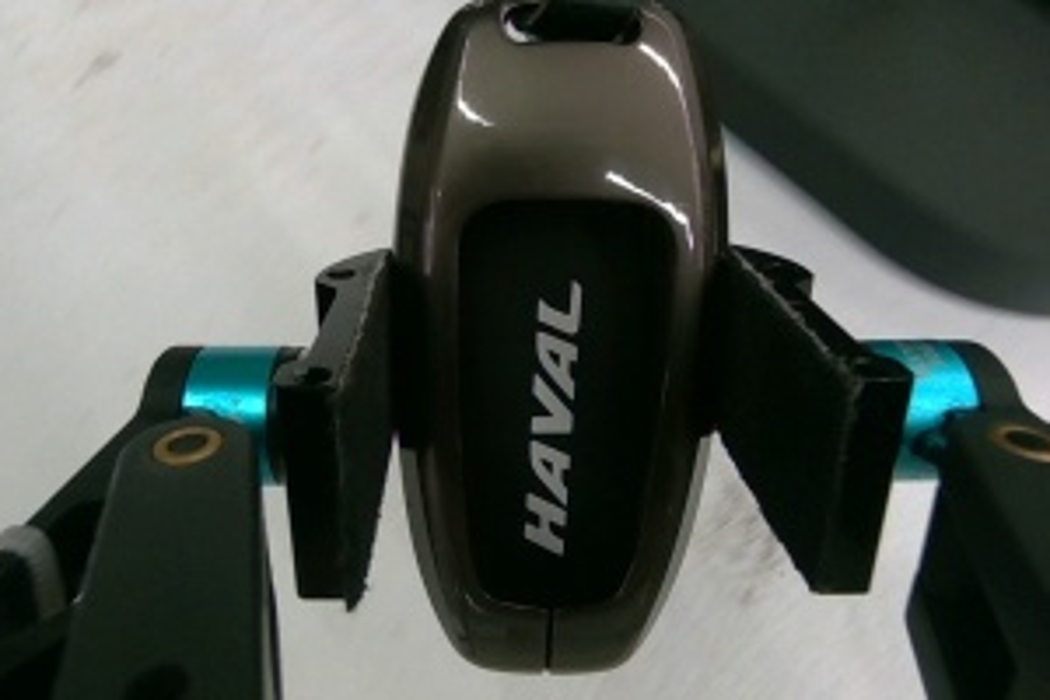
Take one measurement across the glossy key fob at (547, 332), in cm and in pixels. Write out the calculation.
True size: about 3.7 cm
Endpoints: (400, 332), (698, 332)
Size in pixels = 698 - 400 = 298 px
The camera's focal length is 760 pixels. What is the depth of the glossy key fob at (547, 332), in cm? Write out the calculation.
Depth = focal length * true size / size in pixels = 760 * 3.7 / 298 = 9.4 cm
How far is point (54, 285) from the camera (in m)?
0.23
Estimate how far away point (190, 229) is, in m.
0.24
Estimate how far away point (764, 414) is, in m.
0.09
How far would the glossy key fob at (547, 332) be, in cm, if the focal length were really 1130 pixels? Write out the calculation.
Depth = focal length * true size / size in pixels = 1130 * 3.7 / 298 = 14.0 cm
